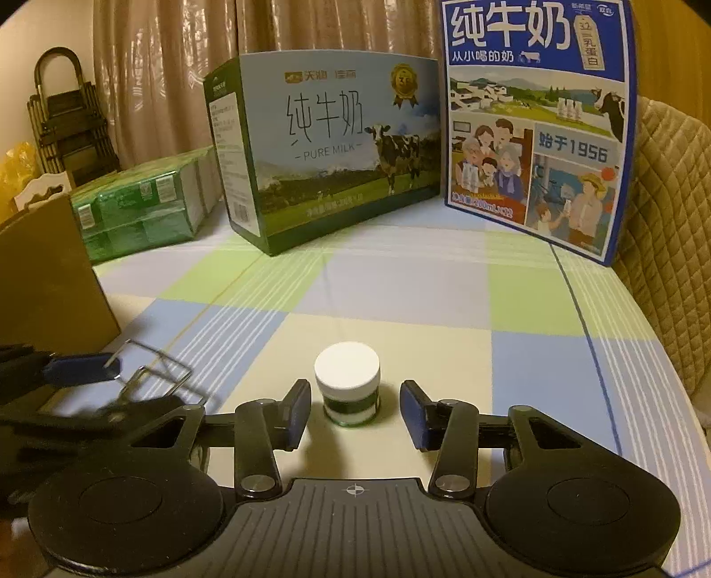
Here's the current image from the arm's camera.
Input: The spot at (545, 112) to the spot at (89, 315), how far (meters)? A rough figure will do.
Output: roughly 0.45 meters
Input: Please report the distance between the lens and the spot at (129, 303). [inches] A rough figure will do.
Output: I'd say 11 inches.
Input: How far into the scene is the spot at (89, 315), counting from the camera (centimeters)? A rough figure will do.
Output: Around 21 centimeters.
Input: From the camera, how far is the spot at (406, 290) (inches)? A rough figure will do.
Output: Depth: 10 inches.
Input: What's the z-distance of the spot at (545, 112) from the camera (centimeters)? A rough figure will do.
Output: It's roughly 25 centimeters from the lens.
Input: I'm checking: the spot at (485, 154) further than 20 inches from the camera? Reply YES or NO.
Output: NO
